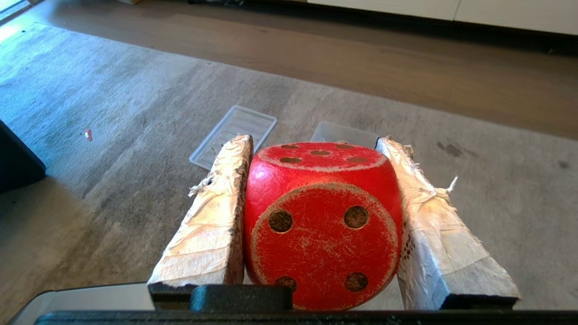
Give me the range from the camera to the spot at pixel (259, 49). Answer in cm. 129.3
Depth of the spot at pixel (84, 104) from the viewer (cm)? 119.2
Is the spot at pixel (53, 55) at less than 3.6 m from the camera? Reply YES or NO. YES
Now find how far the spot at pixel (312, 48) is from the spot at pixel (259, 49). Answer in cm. 23.3
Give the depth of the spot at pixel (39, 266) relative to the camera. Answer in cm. 79.5
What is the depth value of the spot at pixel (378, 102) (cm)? 102.6
